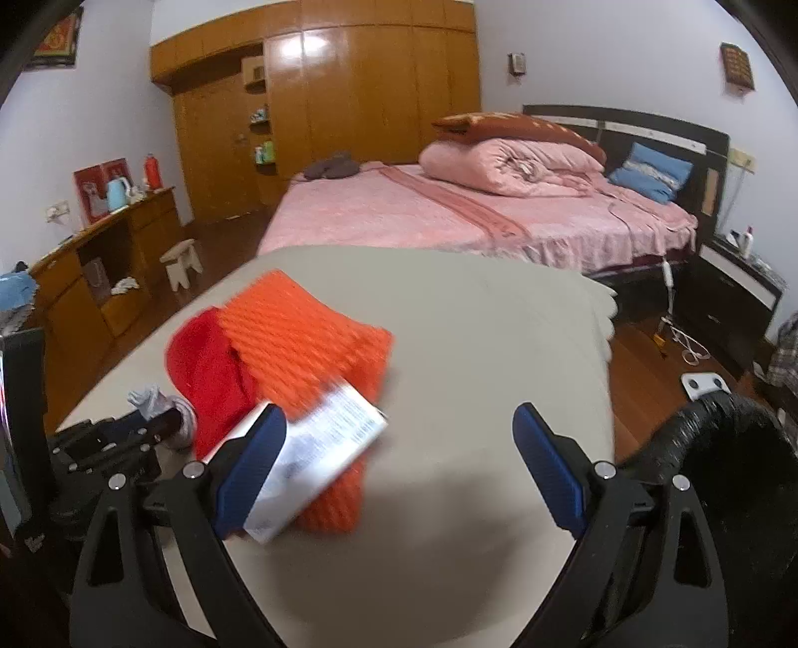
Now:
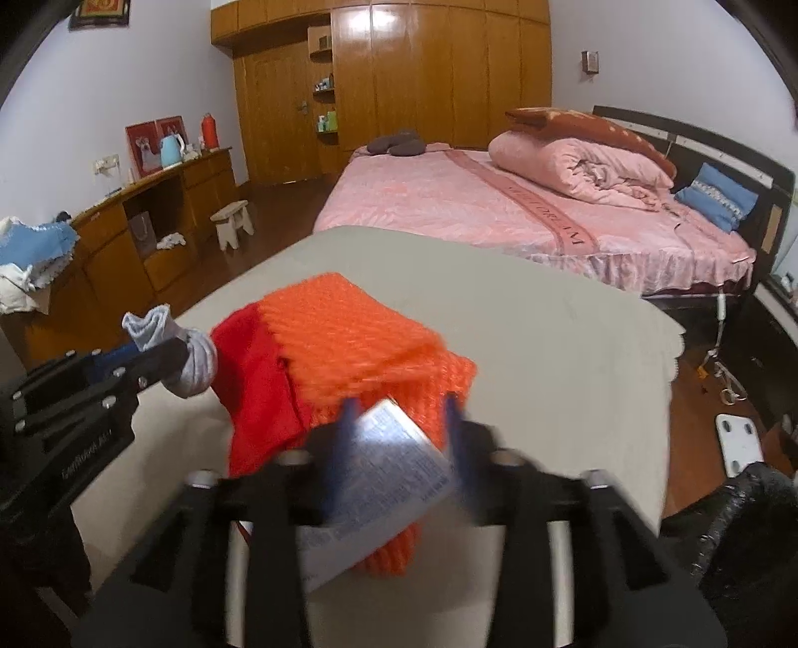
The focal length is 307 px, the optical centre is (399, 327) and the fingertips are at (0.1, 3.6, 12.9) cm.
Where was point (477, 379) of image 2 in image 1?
[395, 347]
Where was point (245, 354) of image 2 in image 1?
[199, 356]
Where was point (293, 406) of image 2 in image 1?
[240, 387]
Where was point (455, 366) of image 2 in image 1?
[377, 339]
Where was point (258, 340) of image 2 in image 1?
[211, 341]
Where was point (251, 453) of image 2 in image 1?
[205, 429]
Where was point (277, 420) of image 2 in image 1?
[227, 401]
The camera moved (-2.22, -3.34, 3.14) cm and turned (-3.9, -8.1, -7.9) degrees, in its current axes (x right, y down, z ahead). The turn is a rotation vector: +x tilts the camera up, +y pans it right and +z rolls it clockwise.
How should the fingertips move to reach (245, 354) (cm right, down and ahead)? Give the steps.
In image 1: (199, 356)
Lens distortion: too large to triangulate
Estimated depth ≈ 20.5 cm
Right of the camera ≈ -11.4 cm
Down from the camera ≈ 2.0 cm
Offset = (right, down, depth) − fingertips = (-11.4, 2.0, 20.5) − (0.1, 3.6, 12.9) = (-11.5, -1.6, 7.6) cm
Between the fingers? no
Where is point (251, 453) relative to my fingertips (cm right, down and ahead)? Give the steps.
In image 1: (205, 429)
Lens distortion: large, but it has little effect on this depth
Corrected for the turn = (205, 429) rotated by (3.9, 8.1, 7.9) degrees = (254, 378)
Disparity in y = 378 − 453 = -75 px
Pixels from centre = 378 − 327 = 51 px
Depth = (focal length × move down − pixels from centre × move ahead) / disparity = (307 × (-3.34) − 51 × 3.14) / (-75) = (-1025.38 − 160.14) / (-75) = -1185.52 / (-75) = 15.8 cm
Right of the camera ≈ -8.9 cm
Down from the camera ≈ 7.7 cm
Offset = (right, down, depth) − fingertips = (-8.9, 7.7, 15.8) − (0.1, 3.6, 12.9) = (-9.0, 4.1, 2.9) cm
Between the fingers? no
